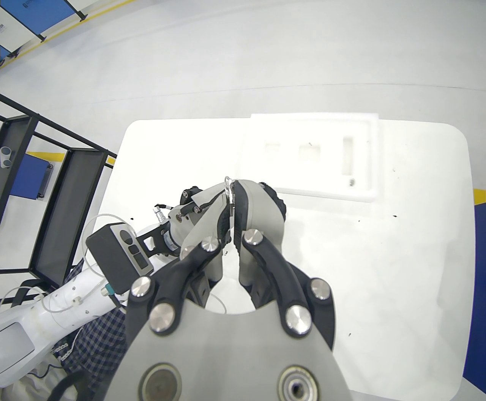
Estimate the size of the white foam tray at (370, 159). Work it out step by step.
Physical span ~ 31.7 cm
Edges: (242, 153), (377, 157)
Span in the image = sqrt((377 - 242)**2 + (157 - 153)**2) = 135 px
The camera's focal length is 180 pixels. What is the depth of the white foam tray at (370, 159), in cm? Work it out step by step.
Depth = focal length * physical span / span in the image = 180 * 31.7 / 135 = 42.3 cm
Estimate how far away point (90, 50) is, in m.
2.337
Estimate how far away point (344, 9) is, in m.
1.292
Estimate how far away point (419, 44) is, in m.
1.042
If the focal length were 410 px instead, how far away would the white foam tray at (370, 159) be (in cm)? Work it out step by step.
Depth = focal length * physical span / span in the image = 410 * 31.7 / 135 = 96.3 cm
